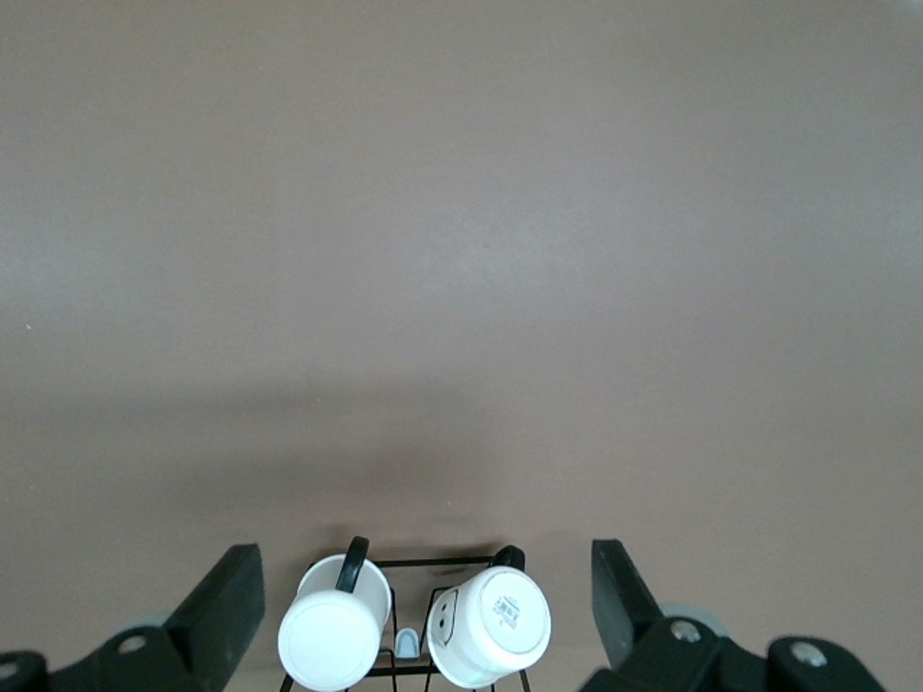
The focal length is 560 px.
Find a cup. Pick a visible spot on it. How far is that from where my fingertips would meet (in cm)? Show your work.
Where the fingertips would meet: at (428, 551), depth: about 16.4 cm
Cup: at (332, 627), depth: about 46.3 cm
Ahead = object depth - fingertip depth = 46.3 - 16.4 = 29.9 cm
Right of the fingertips: about -10.0 cm
Down from the fingertips: about 17.4 cm
Distance = sqrt(ahead^2 + right^2 + down^2) = sqrt(29.9^2 + (-10.0)^2 + 17.4^2) = 36.0 cm
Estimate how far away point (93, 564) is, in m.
0.605
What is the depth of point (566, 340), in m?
0.615
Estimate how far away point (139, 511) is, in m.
0.604
